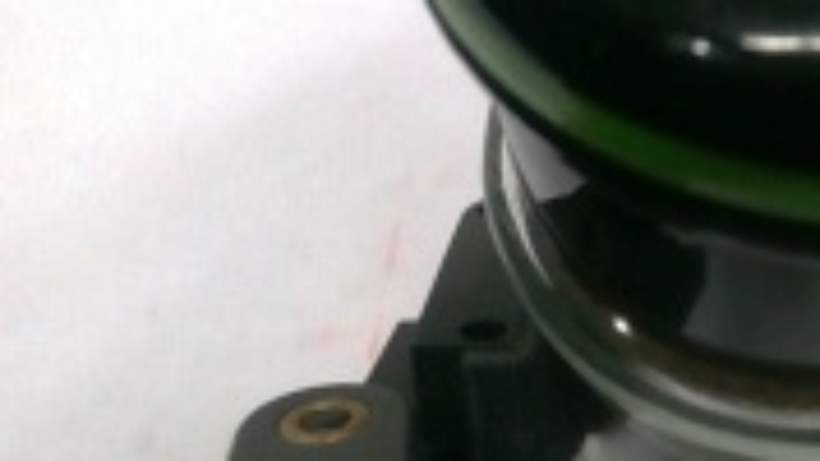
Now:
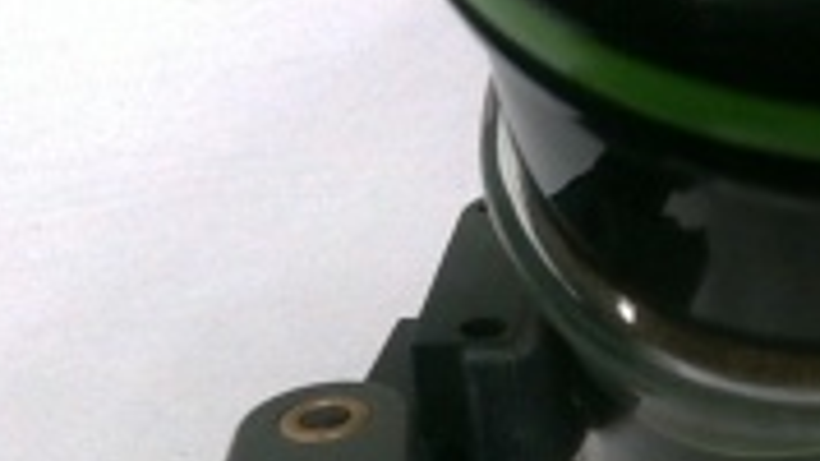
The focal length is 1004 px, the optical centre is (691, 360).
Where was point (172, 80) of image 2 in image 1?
out of view
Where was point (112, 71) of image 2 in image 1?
out of view
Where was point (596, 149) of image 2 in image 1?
on the gripper
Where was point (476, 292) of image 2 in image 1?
on the gripper
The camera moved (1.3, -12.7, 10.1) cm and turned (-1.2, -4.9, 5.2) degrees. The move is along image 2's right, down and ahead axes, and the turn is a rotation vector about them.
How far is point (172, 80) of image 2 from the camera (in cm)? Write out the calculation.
Match in image 1: out of view, so can't triangulate
Estimated depth ≈ 16.0 cm
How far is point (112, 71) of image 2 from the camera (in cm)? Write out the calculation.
Match in image 1: out of view, so can't triangulate
Estimated depth ≈ 16.0 cm
